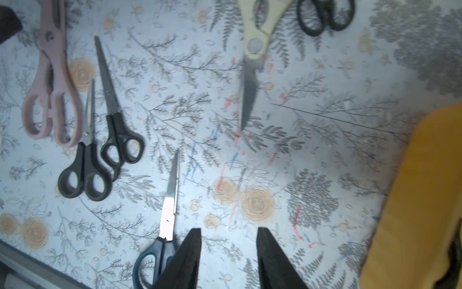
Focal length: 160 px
Aiming the end effector at the dark blue scissors @ (162, 249) requires, in the camera image, a move down.
Distance from the fingertips to the pale pink scissors @ (52, 34): 29.1 centimetres.
To bring the tool in line with the dark blue scissors @ (162, 249), nudge it left.
